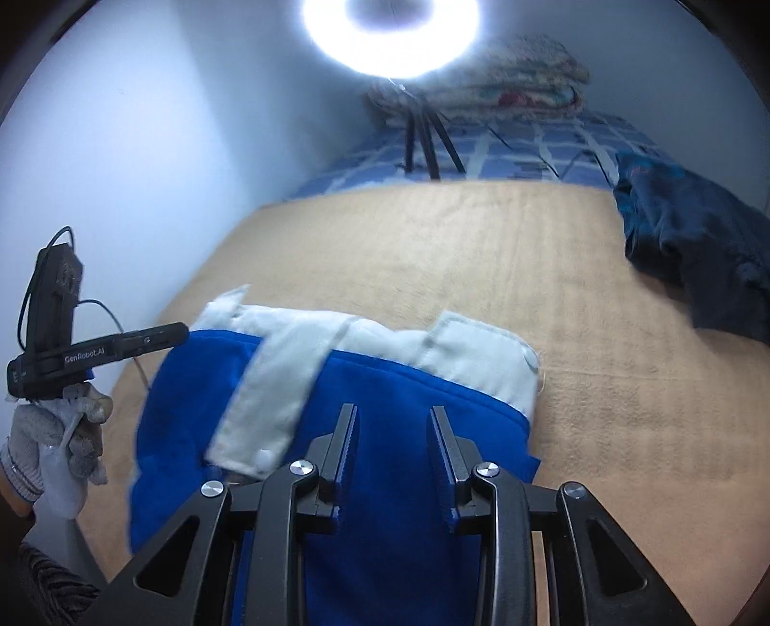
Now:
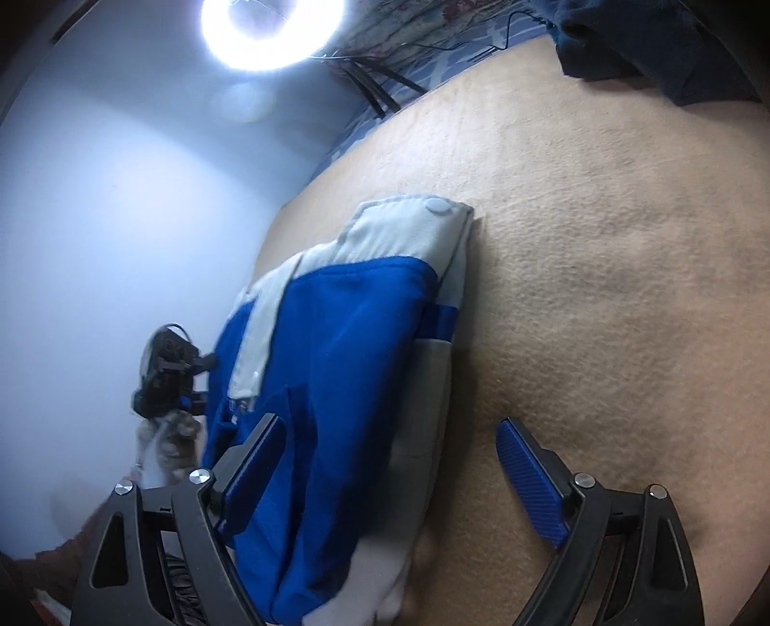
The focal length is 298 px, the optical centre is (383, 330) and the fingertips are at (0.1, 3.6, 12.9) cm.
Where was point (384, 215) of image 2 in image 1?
[482, 345]
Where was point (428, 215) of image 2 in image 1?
[526, 367]
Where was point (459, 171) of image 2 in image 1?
[516, 302]
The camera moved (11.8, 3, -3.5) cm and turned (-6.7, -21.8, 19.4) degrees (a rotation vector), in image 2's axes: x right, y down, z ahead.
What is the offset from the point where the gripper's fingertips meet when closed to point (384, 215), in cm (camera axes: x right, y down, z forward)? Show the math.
In image 1: (482, 345)
Lens distortion: small
Corrected for the turn = (482, 345) rotated by (6.7, 21.8, -19.4) degrees = (626, 245)
Shift in x = 626 - 384 = 242 px
Pixels from centre = 626 - 383 = 243 px
Depth = (focal length * move right - pixels from centre * move ahead) / shift = (298 * 11.8 - 243 * (-3.5)) / 242 = (3516.4 - (-850.5)) / 242 = 4366.9 / 242 = 18.0 cm
Right of the camera ~ 0.1 cm
Down from the camera ~ -7.3 cm
From the fingertips = (right, down, depth) - fingertips = (0.1, -7.3, 18.0) - (0.1, 3.6, 12.9) = (0.0, -10.9, 5.1) cm
Would closing now pinch that exact spot? no
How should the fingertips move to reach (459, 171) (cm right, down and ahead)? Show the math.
In image 1: (516, 302)
Lens distortion: noticeable, but triangulation still works here
Corrected for the turn = (516, 302) rotated by (6.7, 21.8, -19.4) degrees = (663, 172)
Shift in x = 663 - 459 = 204 px
Pixels from centre = 663 - 383 = 280 px
Depth = (focal length * move right - pixels from centre * move ahead) / shift = (298 * 11.8 - 280 * (-3.5)) / 204 = (3516.4 - (-980)) / 204 = 4496.4 / 204 = 22.0 cm
Right of the camera ~ 6.5 cm
Down from the camera ~ -13.4 cm
From the fingertips = (right, down, depth) - fingertips = (6.5, -13.4, 22.0) - (0.1, 3.6, 12.9) = (6.4, -17.0, 9.1) cm
Would closing now pinch that exact spot? no
